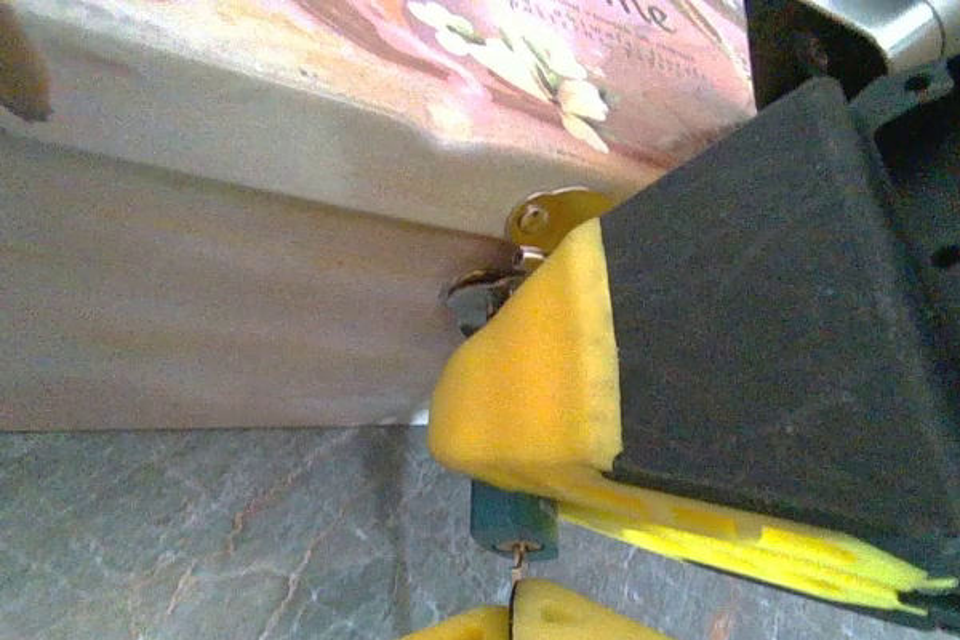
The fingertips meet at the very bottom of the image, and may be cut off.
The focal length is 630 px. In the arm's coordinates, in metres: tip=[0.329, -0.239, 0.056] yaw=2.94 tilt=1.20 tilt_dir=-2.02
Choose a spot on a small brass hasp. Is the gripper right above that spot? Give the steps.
Small brass hasp: at (544, 213)
Going straight down, the gripper lands at: (512, 618)
Offset right in the image: about -0.015 m, ignoring height (the point only appears right of the landing spot because of the viewpoint)
Offset up in the image: about 0.046 m
Image right, in the arm's axes = (cos(yaw), sin(yaw)) = (cos(2.94), sin(2.94)) = (-0.980, 0.200)
Image up, in the arm's axes = (-sin(yaw), cos(yaw)) = (-0.200, -0.980)
Move = offset right * image right + offset up * image up = -0.015 * (-0.980, 0.200) + 0.046 * (-0.200, -0.980) = (0.005, -0.048) m
New position = tip + move = (0.329, -0.239) + (0.005, -0.048) = (0.334, -0.287) m
Distance to move = sqrt(0.005^2 + (-0.048)^2) = 0.048 m
Lined up (within 0.02 m)? 0.048 >= 0.02, so no
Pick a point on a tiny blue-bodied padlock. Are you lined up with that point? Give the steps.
Tiny blue-bodied padlock: at (512, 522)
Going straight down, the gripper lands at: (512, 618)
Offset right in the image: about -0.006 m
Offset up in the image: about 0.010 m
Image right, in the arm's axes = (cos(yaw), sin(yaw)) = (cos(2.94), sin(2.94)) = (-0.980, 0.200)
Image up, in the arm's axes = (-sin(yaw), cos(yaw)) = (-0.200, -0.980)
Move = offset right * image right + offset up * image up = -0.006 * (-0.980, 0.200) + 0.010 * (-0.200, -0.980) = (0.004, -0.011) m
New position = tip + move = (0.329, -0.239) + (0.004, -0.011) = (0.333, -0.250) m
Distance to move = sqrt(0.004^2 + (-0.011)^2) = 0.012 m
Lined up (within 0.02 m)? 0.012 < 0.02, so yes
